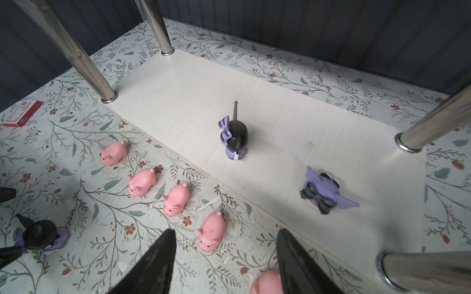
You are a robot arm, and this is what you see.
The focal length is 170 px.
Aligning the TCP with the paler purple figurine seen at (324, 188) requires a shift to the right.
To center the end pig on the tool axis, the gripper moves 5 centimetres to the right and 13 centimetres down.
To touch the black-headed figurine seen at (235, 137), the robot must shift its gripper 1 centimetre to the right, 1 centimetre up and 11 centimetres forward.
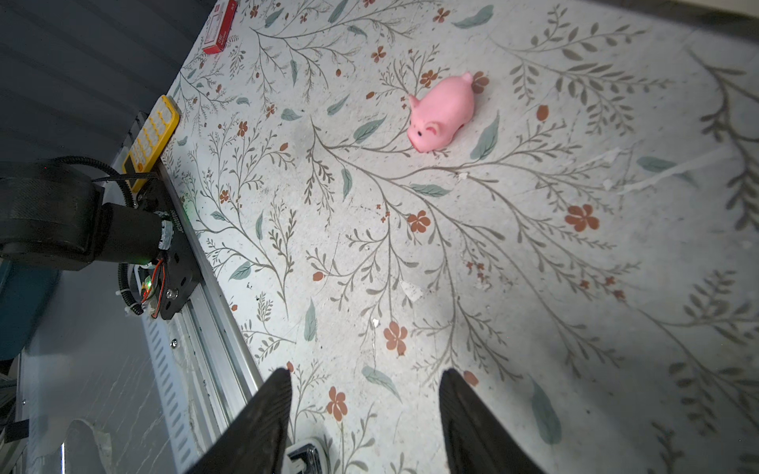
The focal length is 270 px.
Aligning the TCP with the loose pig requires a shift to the right.
